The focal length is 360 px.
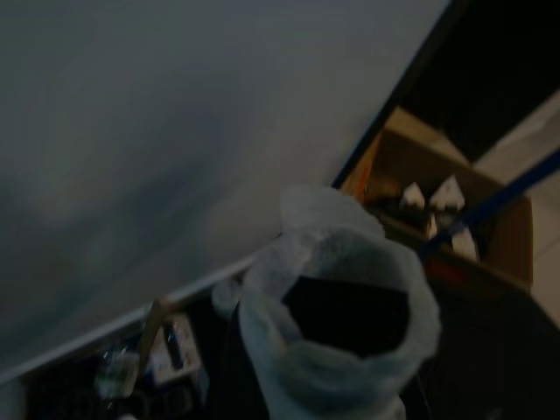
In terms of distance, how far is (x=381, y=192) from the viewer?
1.04 m

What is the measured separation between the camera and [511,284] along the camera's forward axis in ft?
2.69

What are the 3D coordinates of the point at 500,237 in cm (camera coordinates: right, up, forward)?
(58.2, -7.7, 94.9)

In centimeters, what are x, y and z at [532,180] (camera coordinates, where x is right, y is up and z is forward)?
(27.6, 3.1, 39.3)

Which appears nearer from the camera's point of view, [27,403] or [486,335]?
[27,403]

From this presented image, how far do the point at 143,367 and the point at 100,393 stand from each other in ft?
0.26

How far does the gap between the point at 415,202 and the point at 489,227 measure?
0.24m

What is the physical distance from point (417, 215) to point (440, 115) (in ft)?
1.48

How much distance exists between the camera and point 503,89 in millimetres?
1036

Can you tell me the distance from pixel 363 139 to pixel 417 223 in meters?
0.49

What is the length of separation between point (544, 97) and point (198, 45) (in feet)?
3.56

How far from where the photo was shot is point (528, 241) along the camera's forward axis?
853 mm

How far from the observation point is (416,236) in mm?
832

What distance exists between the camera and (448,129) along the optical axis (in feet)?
3.98

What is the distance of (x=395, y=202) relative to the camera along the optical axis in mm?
982

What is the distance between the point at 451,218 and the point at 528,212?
0.18 metres

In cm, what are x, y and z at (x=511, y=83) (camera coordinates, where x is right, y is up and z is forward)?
(65.1, 35.7, 101.4)

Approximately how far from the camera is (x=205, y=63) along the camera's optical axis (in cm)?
24.3

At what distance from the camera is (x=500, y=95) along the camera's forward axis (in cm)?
104.6
